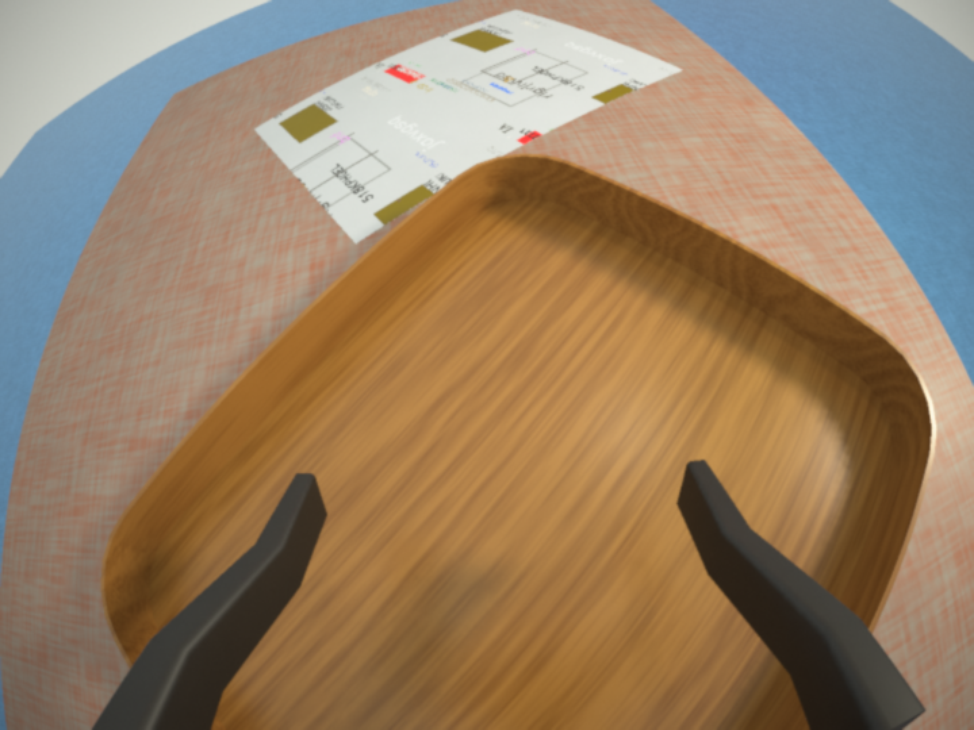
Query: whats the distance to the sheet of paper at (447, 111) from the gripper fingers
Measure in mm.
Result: About 283 millimeters.
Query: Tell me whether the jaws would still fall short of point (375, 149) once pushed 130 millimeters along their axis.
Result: Yes.
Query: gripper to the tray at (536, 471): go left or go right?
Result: Right.
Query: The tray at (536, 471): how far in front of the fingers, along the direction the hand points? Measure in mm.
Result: About 43 millimeters.
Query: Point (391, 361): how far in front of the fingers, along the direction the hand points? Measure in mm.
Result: About 88 millimeters.
